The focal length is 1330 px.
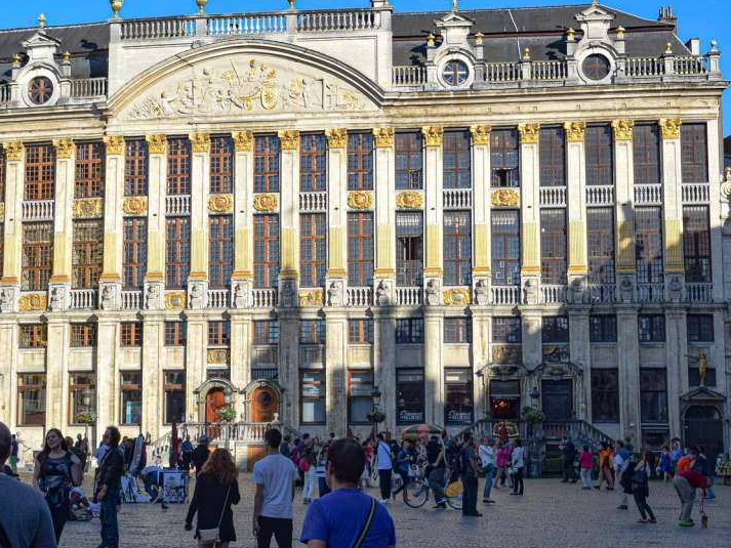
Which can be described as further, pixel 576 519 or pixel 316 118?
pixel 316 118

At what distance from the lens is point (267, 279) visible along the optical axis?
55.8m

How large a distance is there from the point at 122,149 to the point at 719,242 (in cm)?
2527

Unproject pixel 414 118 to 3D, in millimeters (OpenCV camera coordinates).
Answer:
(2067, -6567, 56126)

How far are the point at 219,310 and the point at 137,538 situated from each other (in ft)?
107

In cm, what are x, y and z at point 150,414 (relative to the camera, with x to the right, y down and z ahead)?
(-897, 586, 5503)

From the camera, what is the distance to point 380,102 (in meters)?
56.0

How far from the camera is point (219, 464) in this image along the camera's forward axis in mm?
14996

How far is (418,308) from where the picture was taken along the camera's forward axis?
54670 mm

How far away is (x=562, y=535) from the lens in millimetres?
24700

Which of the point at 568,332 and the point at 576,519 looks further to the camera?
the point at 568,332

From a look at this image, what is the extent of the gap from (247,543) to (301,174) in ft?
114

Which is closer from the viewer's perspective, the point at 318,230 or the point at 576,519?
the point at 576,519

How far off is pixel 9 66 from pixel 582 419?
30.0 m

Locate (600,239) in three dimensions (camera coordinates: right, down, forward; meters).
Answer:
(9.60, -1.43, 55.07)

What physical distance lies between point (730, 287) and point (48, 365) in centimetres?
2917

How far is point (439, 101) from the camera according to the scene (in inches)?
2201

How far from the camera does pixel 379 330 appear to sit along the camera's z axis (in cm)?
5459

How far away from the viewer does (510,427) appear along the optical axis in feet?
172

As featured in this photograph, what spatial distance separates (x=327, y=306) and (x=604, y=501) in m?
21.0

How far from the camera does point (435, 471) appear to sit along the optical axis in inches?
1230
